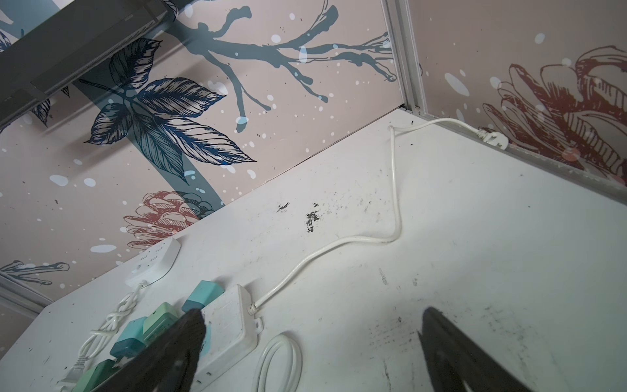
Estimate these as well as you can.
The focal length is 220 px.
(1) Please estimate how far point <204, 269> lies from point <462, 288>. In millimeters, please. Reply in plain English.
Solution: A straight line from point <204, 269> to point <462, 288> would be 407 mm long.
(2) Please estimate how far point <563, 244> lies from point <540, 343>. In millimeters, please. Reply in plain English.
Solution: A straight line from point <563, 244> to point <540, 343> would be 90 mm long.
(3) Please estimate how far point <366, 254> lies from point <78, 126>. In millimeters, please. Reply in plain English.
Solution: A straight line from point <366, 254> to point <78, 126> would be 666 mm long.
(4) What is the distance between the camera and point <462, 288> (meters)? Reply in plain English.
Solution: From the lens, point <462, 288> is about 0.207 m away.
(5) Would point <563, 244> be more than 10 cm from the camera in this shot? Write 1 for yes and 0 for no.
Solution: 1
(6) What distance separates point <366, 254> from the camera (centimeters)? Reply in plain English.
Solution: The distance between the lens and point <366, 254> is 28.1 cm.
